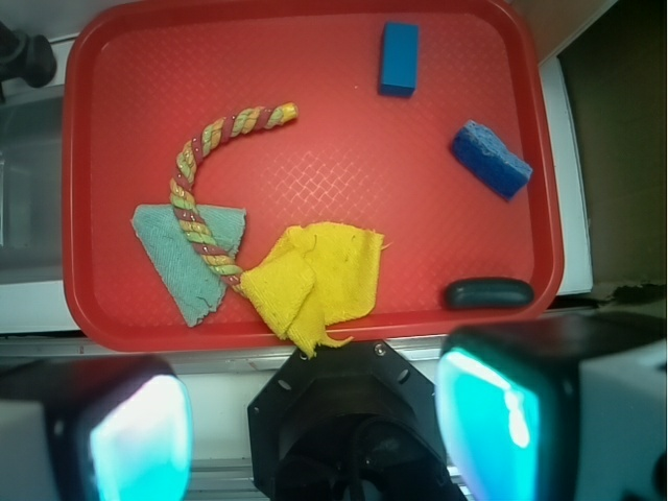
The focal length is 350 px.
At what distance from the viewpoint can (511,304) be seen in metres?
0.25

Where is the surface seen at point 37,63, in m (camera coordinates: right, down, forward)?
(-0.239, -0.165, 0.264)

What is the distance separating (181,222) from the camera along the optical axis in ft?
0.84

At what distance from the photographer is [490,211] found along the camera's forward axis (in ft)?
0.90

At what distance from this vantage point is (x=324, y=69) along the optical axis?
0.28 meters

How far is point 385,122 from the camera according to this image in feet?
0.91

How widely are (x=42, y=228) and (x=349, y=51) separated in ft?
0.98

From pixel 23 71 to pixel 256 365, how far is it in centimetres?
31.9

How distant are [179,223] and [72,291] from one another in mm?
98

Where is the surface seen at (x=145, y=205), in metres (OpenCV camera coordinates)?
(-0.134, -0.039, 0.264)

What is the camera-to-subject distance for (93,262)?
10.59 inches

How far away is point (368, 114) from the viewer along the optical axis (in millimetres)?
278

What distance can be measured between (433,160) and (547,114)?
11.5cm

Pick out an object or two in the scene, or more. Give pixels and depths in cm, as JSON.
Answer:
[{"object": "sponge", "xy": [492, 160], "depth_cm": 25.4}]

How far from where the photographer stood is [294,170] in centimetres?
27.4
